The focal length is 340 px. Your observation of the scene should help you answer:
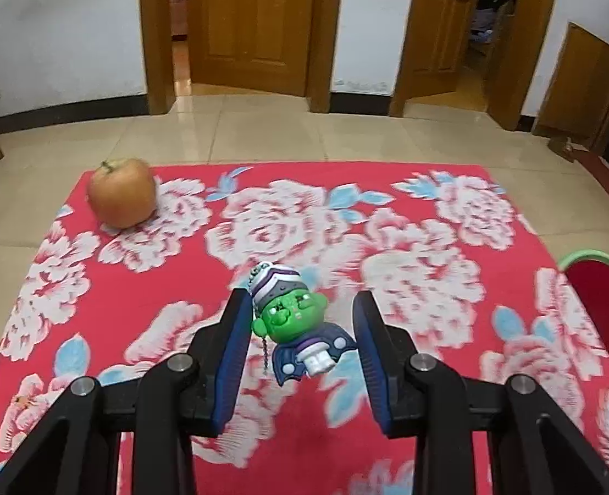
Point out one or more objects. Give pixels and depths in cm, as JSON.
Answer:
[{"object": "red flowered tablecloth", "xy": [420, 233], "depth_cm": 33.0}, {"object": "apple", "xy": [122, 191], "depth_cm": 26.9}]

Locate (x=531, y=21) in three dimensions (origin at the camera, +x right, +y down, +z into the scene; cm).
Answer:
(142.2, -135.1, 138.0)

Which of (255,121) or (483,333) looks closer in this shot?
(483,333)

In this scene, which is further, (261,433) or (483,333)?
(483,333)

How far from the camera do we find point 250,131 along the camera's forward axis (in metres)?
1.55

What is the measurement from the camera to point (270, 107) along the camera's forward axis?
1751 millimetres

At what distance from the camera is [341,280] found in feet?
0.93

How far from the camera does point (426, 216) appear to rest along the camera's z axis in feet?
1.14

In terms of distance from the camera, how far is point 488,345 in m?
0.24

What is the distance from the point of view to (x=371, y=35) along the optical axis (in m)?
1.44

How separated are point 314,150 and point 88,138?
3.915 feet

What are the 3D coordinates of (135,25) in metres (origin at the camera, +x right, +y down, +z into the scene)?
(-0.849, -1.070, 1.248)

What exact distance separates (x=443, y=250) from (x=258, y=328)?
250 millimetres

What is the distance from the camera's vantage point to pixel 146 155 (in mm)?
1366

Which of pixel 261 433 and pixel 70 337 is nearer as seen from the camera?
pixel 261 433

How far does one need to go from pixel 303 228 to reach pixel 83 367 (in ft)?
0.76

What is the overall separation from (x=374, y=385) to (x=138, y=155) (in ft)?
5.09

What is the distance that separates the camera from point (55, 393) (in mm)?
181
